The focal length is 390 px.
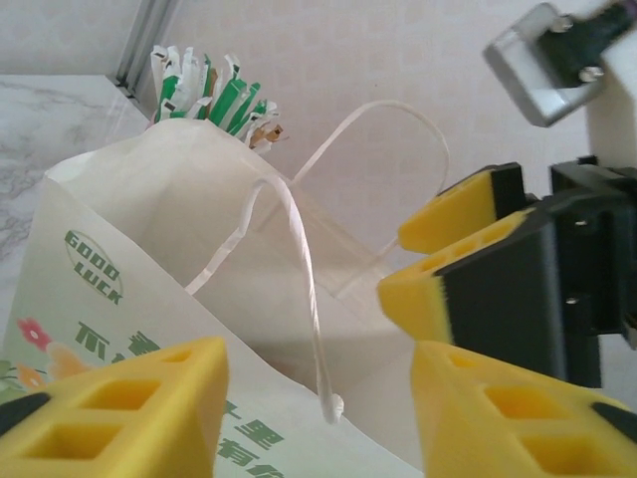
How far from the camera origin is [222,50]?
637mm

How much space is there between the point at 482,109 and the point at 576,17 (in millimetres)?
409

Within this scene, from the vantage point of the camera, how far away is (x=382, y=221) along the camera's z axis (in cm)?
62.3

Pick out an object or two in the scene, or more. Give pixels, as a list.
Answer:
- paper bag (149, 199)

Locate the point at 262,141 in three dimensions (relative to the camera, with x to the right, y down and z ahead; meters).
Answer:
(-0.057, -0.099, 0.406)

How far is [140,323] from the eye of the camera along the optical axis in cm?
16.7

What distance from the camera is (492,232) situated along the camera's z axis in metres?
0.133

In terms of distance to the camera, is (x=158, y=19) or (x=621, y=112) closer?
(x=621, y=112)

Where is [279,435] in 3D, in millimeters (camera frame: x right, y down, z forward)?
(-18, 93, 182)

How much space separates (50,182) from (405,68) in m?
0.493

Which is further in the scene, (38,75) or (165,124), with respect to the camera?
(38,75)

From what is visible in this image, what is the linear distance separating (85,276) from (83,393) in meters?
0.121

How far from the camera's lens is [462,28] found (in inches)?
19.30

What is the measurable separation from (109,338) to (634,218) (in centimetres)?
20.7

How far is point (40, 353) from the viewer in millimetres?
215

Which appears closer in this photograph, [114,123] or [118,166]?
[118,166]

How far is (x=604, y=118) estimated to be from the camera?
0.492ft

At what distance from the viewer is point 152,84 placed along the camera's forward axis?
71.2 centimetres
